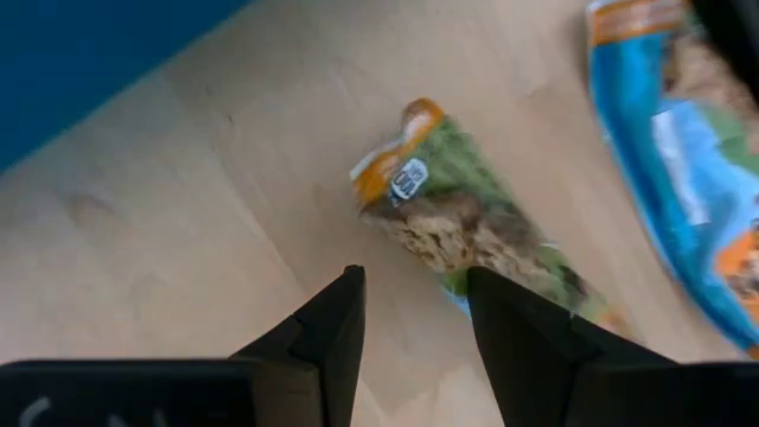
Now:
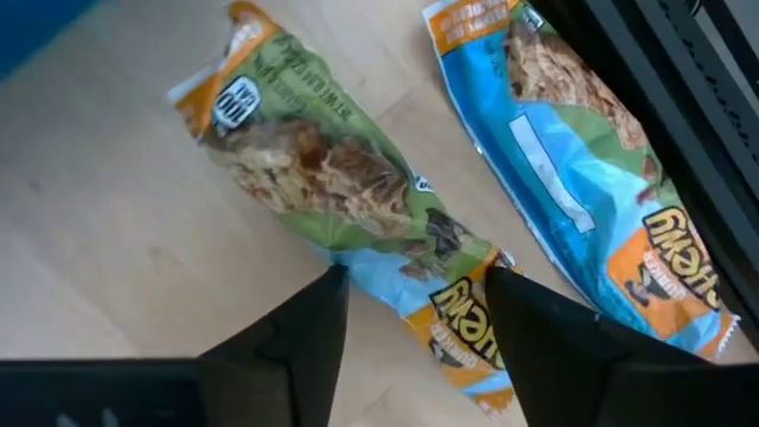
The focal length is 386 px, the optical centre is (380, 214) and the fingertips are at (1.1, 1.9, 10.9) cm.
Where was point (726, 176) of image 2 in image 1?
out of view
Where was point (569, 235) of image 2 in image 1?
[679, 226]
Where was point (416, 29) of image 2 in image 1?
[571, 20]
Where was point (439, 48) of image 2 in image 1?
[594, 40]
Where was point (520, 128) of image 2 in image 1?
[661, 123]
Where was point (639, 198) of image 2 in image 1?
[755, 200]
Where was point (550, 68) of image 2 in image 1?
[705, 70]
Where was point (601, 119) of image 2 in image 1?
[738, 123]
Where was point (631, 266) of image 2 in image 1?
[736, 261]
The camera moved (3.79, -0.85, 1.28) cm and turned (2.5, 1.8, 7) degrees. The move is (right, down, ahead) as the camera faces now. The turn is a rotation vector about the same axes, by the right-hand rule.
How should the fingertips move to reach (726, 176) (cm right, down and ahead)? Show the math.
Match in image 1: out of view, so can't triangulate
Estimated depth ≈ 11.3 cm
Right of the camera ≈ 10.3 cm
Down from the camera ≈ -1.1 cm
Offset = (right, down, depth) − fingertips = (10.3, -1.1, 11.3) − (1.1, 1.9, 10.9) = (9.2, -3.0, 0.4) cm
Would closing now pinch that exact spot? no
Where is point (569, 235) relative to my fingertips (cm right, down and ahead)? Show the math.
Match in image 1: (679, 226)
Lens distortion: small
Corrected for the turn = (679, 226) rotated by (-2.5, -1.8, -7) degrees = (660, 207)
Shift in x = 660 − 569 = 91 px
Pixels from centre = 660 − 380 = 280 px
Depth = (focal length × move right − pixels from centre × move ahead) / shift = (386 × 3.79 − 280 × 1.28) / 91 = (1462.94 − 358.4) / 91 = 1104.54 / 91 = 12.1 cm
Right of the camera = (x − centre x) × depth / focal length = (569 − 380) × 12.1 / 386 = 5.9 cm
Down from the camera = (y − centre y) × depth / focal length = (235 − 214) × 12.1 / 386 = 0.7 cm
Offset = (right, down, depth) − fingertips = (5.9, 0.7, 12.1) − (1.1, 1.9, 10.9) = (4.8, -1.2, 1.2) cm
Would closing now pinch that exact spot? no
